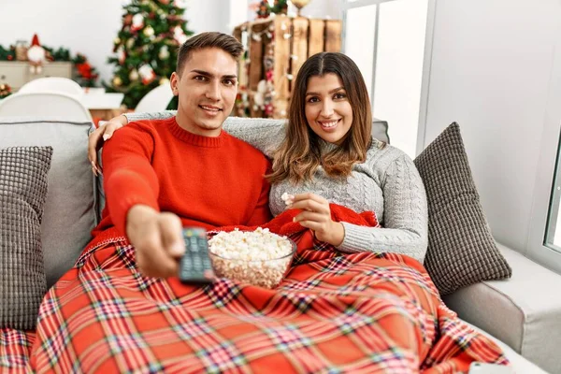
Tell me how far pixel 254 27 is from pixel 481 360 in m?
3.48

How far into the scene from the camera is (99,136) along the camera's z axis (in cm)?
154

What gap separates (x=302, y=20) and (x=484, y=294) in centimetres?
253

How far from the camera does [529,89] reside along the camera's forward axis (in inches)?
65.2

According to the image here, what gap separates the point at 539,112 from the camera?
162 centimetres

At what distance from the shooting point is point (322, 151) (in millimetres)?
1692

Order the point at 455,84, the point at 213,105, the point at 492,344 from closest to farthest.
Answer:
the point at 492,344 < the point at 213,105 < the point at 455,84

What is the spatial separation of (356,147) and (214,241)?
62cm

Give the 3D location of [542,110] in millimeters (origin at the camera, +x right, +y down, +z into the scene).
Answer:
(792, -230, 1608)

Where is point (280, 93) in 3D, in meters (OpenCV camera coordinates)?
(0.00, -0.65, 3.72)

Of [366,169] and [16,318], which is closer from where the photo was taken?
[16,318]

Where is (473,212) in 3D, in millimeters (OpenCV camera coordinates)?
(547, 73, 1510)

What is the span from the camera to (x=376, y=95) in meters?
3.12

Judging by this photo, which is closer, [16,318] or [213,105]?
[16,318]

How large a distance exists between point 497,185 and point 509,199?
0.07m

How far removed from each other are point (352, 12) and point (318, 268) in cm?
250

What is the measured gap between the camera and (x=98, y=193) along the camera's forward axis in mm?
1667

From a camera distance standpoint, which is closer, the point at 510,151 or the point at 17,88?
the point at 510,151

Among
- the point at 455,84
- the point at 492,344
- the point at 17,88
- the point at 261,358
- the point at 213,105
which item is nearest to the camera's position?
the point at 261,358

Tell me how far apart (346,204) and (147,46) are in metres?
4.37

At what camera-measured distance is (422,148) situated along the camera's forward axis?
2.38 m

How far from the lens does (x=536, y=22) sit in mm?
1636

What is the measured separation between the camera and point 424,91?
2.35 meters
